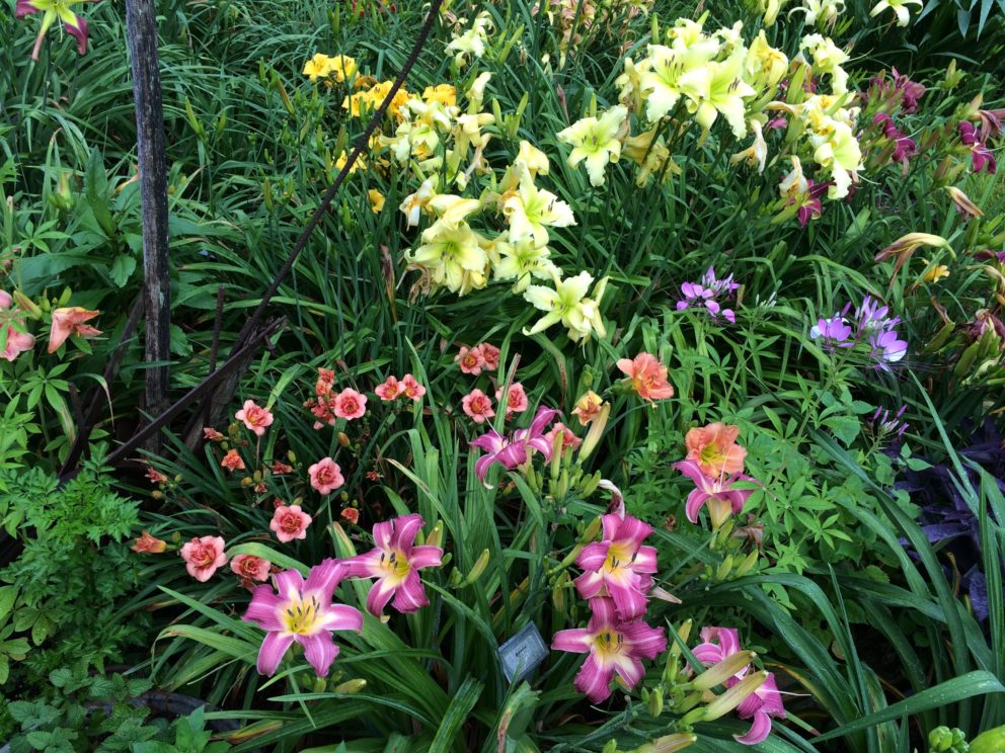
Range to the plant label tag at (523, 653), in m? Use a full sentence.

The plant label tag at (523, 653) is at a depth of 1.100m.

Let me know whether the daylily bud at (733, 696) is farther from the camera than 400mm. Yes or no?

yes

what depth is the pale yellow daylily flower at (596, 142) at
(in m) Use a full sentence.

Along the camera's viewing axis, the pale yellow daylily flower at (596, 142) is 1.555m out.

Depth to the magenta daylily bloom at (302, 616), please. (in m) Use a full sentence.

The estimated depth of the magenta daylily bloom at (302, 616) from the camera is 1.025m.

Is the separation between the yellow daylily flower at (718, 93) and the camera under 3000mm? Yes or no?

yes

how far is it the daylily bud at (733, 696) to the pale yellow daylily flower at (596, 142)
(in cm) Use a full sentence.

Taking depth into account, the daylily bud at (733, 696) and the pale yellow daylily flower at (596, 142) are 96.4cm apart.

